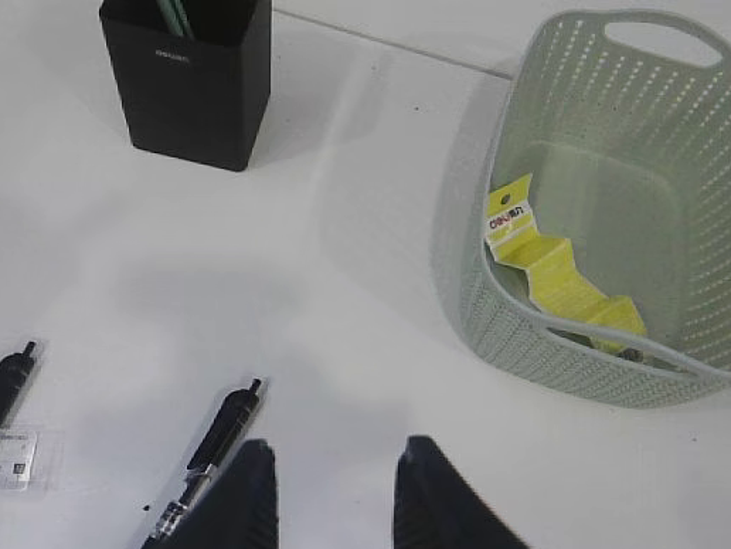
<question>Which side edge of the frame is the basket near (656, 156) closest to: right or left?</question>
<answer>Right.</answer>
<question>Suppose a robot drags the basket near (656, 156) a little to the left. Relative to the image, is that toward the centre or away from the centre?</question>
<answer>Toward the centre.</answer>
